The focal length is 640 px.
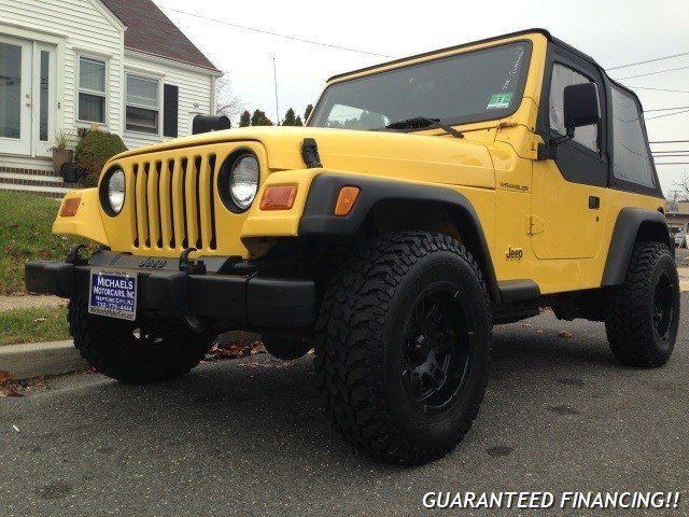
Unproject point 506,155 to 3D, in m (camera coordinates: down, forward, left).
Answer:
(-0.52, 3.26, -0.83)

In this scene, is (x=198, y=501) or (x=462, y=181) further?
(x=462, y=181)

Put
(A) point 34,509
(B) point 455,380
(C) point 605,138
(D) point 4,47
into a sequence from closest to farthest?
(A) point 34,509 → (B) point 455,380 → (C) point 605,138 → (D) point 4,47

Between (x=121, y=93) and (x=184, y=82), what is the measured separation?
8.38 feet

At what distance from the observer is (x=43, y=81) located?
12602 mm

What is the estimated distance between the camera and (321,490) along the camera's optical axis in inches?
89.7

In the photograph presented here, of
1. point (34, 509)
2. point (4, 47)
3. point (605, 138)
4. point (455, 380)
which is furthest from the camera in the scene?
point (4, 47)

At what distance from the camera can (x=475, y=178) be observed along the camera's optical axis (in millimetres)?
3014

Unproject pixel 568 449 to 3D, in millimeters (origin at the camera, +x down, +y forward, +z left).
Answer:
(817, 2734, -960)

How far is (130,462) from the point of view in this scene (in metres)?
2.54

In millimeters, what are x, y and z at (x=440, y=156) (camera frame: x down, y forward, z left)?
(-461, 2896, -437)

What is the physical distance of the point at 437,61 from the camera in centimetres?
383

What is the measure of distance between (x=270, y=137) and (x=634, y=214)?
2.87 meters

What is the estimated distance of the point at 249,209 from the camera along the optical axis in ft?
8.07

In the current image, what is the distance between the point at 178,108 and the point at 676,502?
15.6 meters

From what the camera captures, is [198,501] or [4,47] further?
[4,47]

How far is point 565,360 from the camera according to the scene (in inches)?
185

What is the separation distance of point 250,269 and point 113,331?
1356 millimetres

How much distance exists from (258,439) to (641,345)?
2728mm

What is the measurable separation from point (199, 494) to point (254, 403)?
1126 mm

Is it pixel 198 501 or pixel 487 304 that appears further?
pixel 487 304

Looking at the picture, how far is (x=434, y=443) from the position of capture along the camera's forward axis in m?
2.50

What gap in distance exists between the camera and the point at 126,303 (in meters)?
2.62
